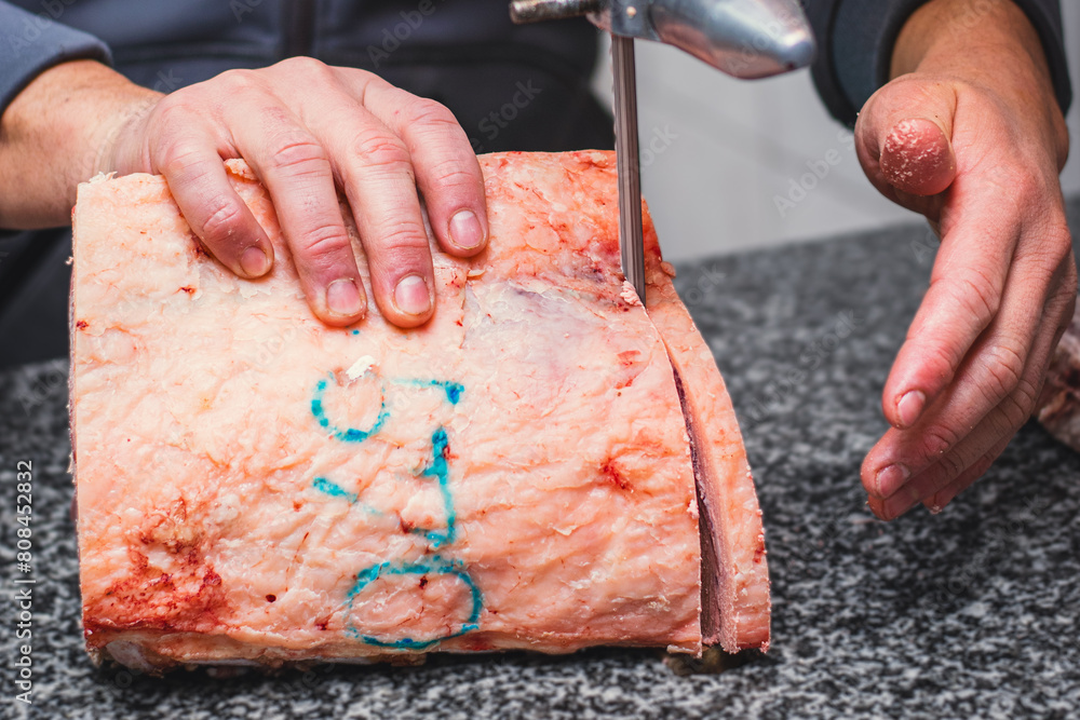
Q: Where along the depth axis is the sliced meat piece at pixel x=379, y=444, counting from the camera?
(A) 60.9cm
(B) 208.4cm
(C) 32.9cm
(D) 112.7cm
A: (A) 60.9cm
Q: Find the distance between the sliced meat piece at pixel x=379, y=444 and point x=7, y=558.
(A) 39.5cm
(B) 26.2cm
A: (B) 26.2cm
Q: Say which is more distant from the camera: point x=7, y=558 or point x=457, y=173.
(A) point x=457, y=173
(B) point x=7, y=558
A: (B) point x=7, y=558
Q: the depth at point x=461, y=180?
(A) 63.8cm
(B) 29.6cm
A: (A) 63.8cm
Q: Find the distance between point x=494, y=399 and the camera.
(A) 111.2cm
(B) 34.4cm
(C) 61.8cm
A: (C) 61.8cm
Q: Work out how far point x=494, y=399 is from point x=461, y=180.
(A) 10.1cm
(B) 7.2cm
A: (A) 10.1cm
